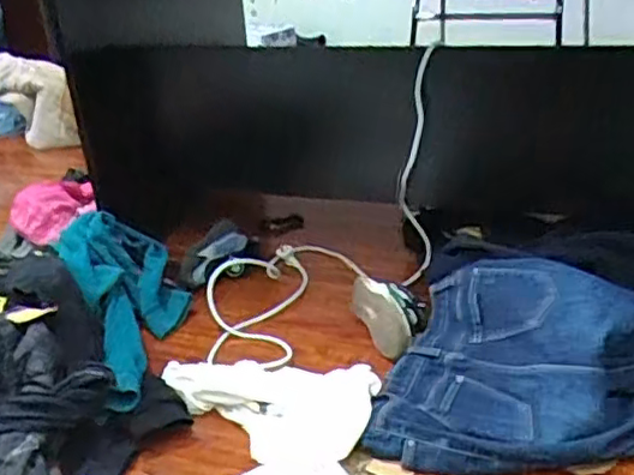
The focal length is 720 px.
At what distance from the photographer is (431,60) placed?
4.393ft

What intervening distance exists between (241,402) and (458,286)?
1.294 feet

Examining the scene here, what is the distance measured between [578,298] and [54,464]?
30.92 inches

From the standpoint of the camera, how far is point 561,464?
95.7 cm

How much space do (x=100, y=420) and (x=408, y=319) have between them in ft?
1.723

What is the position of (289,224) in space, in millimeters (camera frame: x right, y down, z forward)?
(-64, -30, 1709)

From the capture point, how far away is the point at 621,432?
3.188 ft

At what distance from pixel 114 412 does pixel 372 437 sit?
1.233ft

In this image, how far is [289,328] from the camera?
1306mm

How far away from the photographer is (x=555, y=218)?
1.434 m

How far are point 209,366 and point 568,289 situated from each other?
571mm

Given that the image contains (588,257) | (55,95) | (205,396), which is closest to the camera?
(205,396)

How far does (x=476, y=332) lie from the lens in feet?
3.662

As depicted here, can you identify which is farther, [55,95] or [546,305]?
[55,95]

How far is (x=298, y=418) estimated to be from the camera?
1042mm

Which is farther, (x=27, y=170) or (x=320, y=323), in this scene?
(x=27, y=170)

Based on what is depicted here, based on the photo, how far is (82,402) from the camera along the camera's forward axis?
1006 millimetres

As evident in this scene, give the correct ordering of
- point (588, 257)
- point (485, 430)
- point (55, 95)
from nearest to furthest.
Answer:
point (485, 430), point (588, 257), point (55, 95)

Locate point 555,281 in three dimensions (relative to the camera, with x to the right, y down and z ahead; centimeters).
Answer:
(35.8, 6.6, 110.6)

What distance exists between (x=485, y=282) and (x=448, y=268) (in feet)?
0.327

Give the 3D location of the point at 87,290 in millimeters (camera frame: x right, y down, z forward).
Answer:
(-424, 99, 1316)

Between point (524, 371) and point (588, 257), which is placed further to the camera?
point (588, 257)

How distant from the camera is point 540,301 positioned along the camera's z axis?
3.564ft
